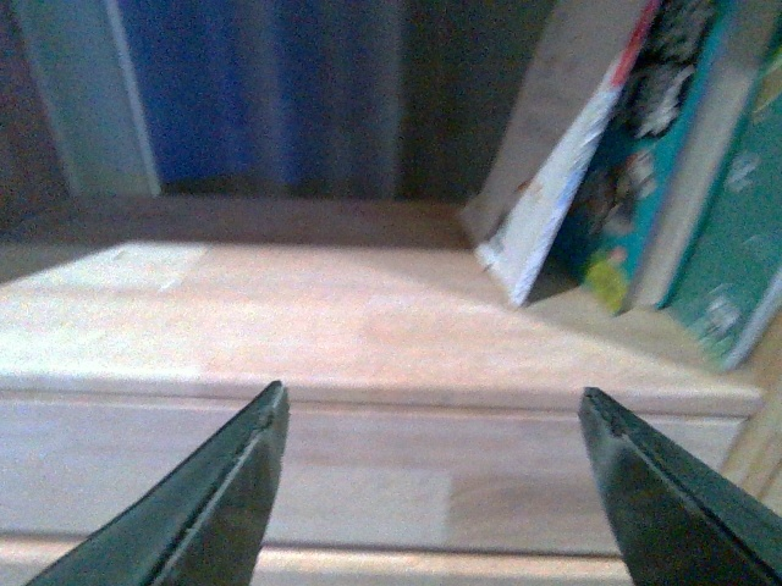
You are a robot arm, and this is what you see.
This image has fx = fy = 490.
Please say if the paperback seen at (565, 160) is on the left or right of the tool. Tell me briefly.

Right, I think.

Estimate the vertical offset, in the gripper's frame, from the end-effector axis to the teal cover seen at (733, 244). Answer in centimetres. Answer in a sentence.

It's 4.2 cm down.

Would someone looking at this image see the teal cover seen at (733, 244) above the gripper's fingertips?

Yes.

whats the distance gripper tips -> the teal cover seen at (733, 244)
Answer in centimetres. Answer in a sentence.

The gap is 26.4 cm.

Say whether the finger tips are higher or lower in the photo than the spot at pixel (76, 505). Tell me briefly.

The finger tips are higher in the photo.

